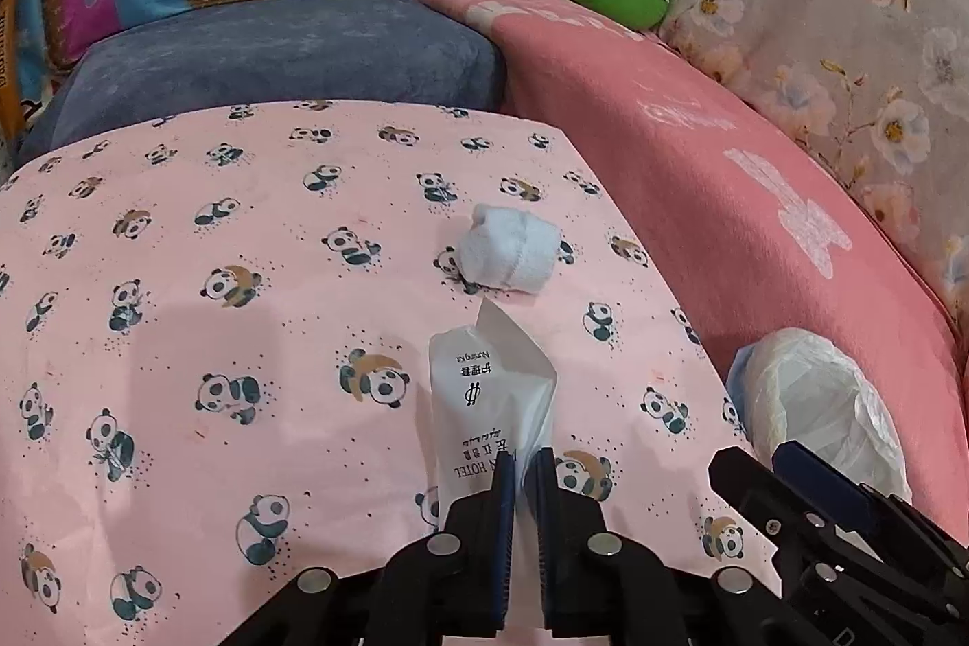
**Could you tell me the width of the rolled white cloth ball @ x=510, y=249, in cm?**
Somewhere near 5.6 cm.

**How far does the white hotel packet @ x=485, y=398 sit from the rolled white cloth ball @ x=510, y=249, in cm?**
~11.1 cm

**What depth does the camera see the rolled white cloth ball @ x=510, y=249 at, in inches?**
Somewhere near 8.7 in.

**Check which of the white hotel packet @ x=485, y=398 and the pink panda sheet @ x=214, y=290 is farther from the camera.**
Probably the pink panda sheet.

